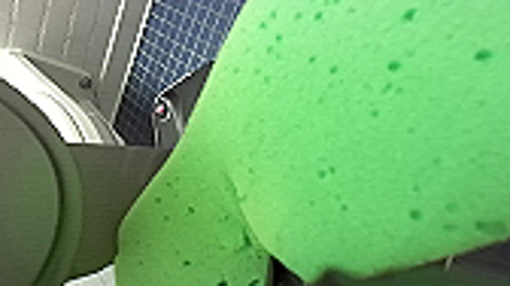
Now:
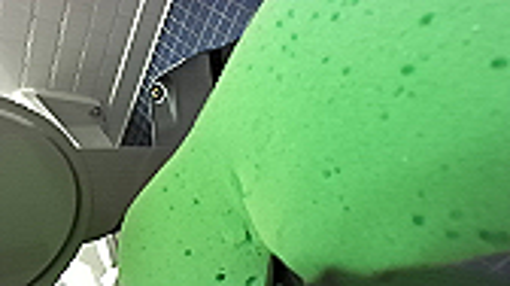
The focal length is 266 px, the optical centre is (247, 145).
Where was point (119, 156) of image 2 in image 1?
[121, 158]
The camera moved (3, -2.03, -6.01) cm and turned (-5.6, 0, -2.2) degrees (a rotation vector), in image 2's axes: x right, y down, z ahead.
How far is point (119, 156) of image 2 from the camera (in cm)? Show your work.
Same point in image 1: (121, 158)
Lens distortion: small
Without the rotation = (121, 158) rotated by (5.6, 0, 2.2) degrees = (121, 127)
Parallax in y = 127 - 156 = -29 px
Pixels from centre = 127 - 145 = -18 px
Depth = (focal length * move down - pixels from centre * move ahead) / parallax = (266 * (-2.03) - (-18) * (-6.01)) / (-29) = (-539.98 - 108.18) / (-29) = -648.16 / (-29) = 22.4 cm
